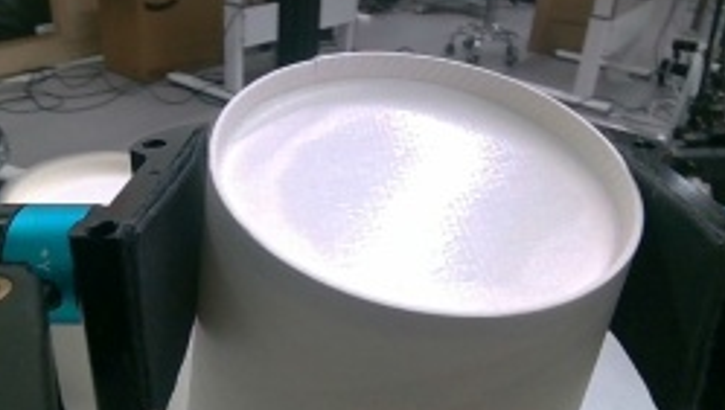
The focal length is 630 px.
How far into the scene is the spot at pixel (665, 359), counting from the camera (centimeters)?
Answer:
Around 8.6cm
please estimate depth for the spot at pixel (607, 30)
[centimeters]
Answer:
Around 260.7cm
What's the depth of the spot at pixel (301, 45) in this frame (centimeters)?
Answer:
Around 154.5cm
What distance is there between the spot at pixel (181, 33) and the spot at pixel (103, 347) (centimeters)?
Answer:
Around 280.9cm
